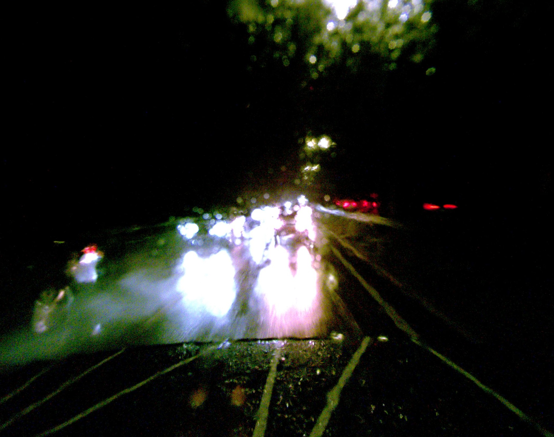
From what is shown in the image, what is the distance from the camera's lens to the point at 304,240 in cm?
1144

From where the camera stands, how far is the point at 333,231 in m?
13.2

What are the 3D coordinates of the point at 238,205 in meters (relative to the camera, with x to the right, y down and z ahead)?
(-8.51, -2.97, 59.22)

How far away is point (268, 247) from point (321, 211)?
20902mm

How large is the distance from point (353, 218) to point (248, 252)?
6.78m

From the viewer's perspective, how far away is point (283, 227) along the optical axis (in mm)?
11732

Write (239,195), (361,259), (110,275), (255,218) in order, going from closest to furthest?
(110,275)
(361,259)
(255,218)
(239,195)

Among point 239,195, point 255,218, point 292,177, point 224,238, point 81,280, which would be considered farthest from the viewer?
point 239,195

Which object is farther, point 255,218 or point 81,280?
point 255,218

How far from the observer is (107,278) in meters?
3.25

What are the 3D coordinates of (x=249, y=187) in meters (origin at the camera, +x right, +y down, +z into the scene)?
(-5.91, -6.77, 57.59)

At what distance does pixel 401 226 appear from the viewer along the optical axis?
8184 mm

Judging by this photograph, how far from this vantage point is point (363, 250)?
795 centimetres

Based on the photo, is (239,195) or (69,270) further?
(239,195)

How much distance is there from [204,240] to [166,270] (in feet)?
22.3

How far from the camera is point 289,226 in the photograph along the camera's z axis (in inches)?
440

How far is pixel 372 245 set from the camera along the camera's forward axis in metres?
8.43

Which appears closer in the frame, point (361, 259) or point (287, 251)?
point (361, 259)

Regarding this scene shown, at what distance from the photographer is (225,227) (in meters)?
10.9

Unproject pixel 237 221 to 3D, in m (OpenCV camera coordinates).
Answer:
(-1.86, 0.15, 12.43)

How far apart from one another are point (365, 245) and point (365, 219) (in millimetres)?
3440

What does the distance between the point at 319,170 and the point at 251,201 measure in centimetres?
4241

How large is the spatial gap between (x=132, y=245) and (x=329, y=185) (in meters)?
16.0
